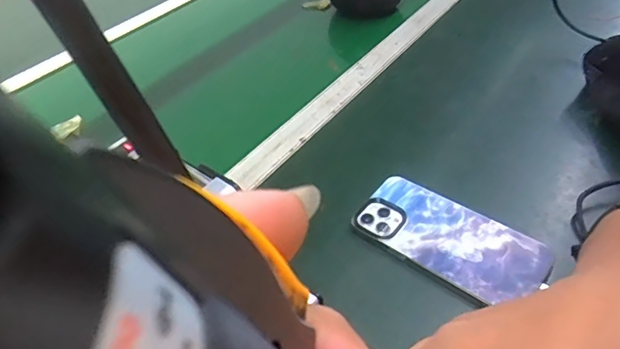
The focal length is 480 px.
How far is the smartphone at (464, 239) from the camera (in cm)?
42.3
